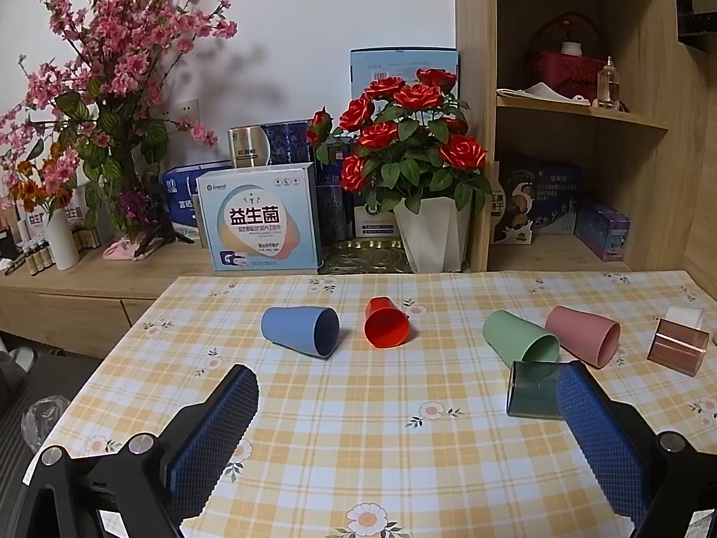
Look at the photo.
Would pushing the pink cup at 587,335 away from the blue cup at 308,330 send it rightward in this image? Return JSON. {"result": "yes"}
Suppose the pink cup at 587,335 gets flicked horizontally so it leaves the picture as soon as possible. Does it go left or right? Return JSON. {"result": "right"}
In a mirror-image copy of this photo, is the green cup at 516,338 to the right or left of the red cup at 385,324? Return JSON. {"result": "left"}
